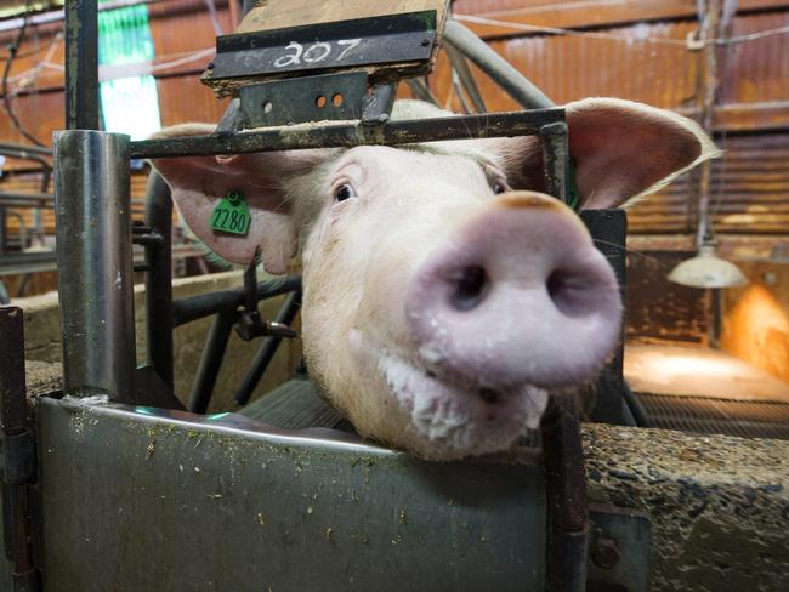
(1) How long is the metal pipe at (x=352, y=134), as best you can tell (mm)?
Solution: approximately 501 millimeters
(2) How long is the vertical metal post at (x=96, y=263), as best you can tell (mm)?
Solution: approximately 322 millimeters
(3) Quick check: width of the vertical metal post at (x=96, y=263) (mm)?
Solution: approximately 89 millimeters
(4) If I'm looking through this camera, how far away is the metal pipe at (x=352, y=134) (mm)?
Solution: approximately 791 millimeters
